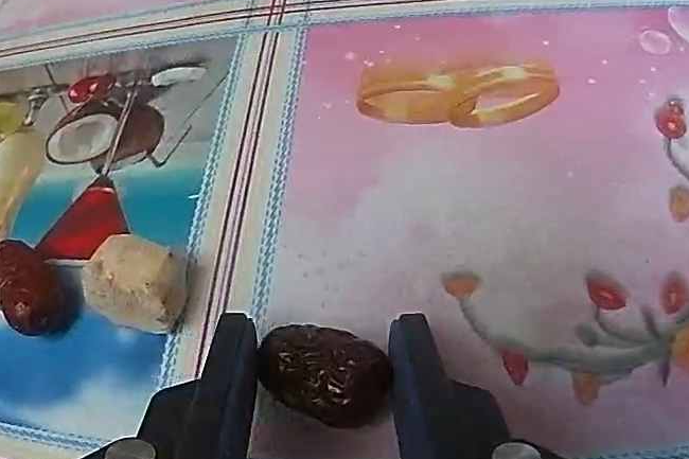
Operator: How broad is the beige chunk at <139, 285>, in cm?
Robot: 2.4 cm.
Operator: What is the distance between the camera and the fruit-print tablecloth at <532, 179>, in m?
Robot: 0.149 m.
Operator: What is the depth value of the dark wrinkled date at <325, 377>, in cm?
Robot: 11.7 cm.
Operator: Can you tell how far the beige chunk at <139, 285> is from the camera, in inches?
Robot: 5.3 in.
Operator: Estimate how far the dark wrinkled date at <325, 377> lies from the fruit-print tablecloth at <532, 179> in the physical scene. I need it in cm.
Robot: 6.9 cm.
